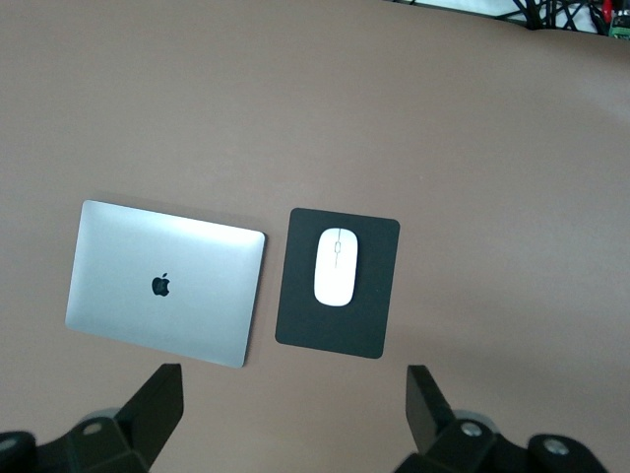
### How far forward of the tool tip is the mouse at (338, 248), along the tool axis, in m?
0.398

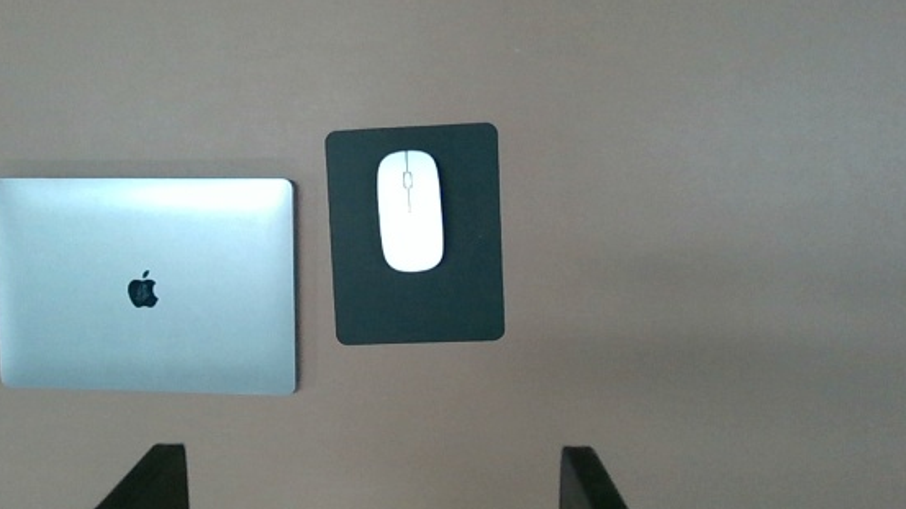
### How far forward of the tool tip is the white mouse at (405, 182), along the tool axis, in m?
0.442

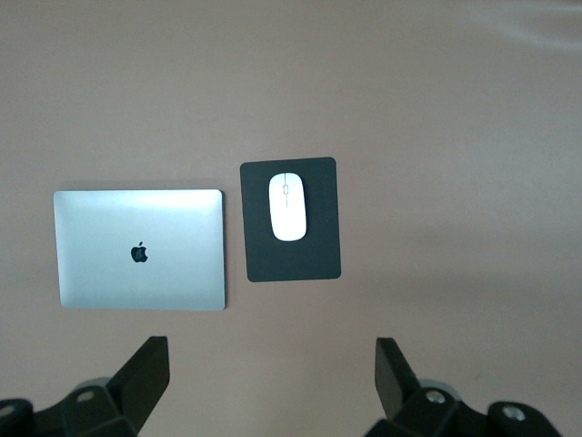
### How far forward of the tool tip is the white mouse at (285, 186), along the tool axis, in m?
0.438

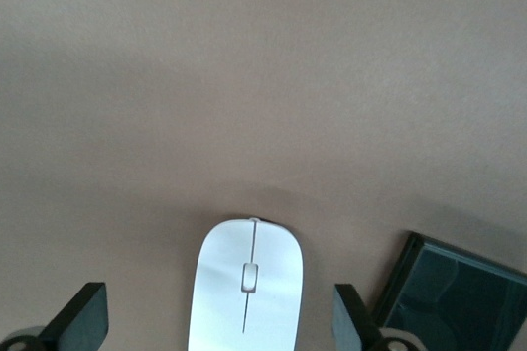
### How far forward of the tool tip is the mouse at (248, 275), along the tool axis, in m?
0.031

